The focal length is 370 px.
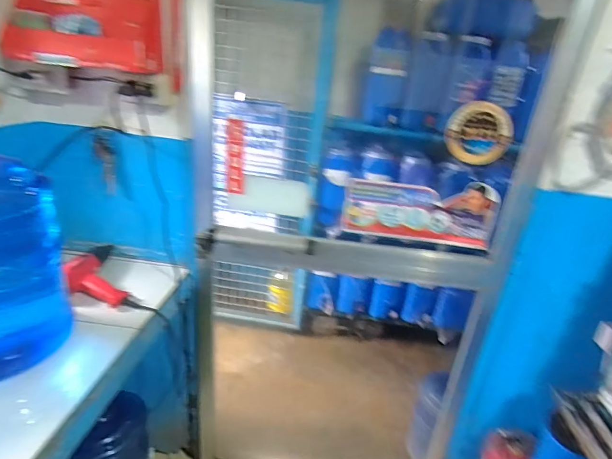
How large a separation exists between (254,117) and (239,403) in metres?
1.403

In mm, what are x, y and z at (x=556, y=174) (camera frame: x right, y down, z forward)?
(629, -138, 888)

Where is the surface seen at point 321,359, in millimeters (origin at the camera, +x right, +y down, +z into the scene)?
(95, 733, 2094)

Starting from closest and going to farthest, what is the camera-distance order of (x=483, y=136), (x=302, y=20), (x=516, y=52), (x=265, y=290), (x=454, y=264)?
(x=483, y=136) → (x=454, y=264) → (x=516, y=52) → (x=302, y=20) → (x=265, y=290)

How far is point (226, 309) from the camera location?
83.27 inches

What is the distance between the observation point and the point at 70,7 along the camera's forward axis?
2.863ft

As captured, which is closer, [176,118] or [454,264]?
[176,118]

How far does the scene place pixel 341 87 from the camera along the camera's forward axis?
198.1 cm

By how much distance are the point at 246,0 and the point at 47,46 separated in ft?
3.613

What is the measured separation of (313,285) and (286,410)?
65.6 cm

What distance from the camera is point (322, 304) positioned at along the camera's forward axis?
2095mm

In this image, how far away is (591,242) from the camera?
0.912 metres

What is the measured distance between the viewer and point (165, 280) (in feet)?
3.631

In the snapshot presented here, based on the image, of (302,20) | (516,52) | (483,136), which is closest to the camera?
(483,136)

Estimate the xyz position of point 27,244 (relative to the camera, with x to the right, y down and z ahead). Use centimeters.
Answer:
(-51.9, 2.8, 72.8)

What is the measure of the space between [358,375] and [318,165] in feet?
3.801

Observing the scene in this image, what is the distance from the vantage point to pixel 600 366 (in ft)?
3.151

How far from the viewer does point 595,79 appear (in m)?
0.796

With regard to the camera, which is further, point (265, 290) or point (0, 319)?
point (265, 290)

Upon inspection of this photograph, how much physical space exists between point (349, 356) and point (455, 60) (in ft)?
5.253

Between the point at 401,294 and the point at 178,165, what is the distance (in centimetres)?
145.6

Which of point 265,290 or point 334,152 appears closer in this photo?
point 334,152

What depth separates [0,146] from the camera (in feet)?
2.961
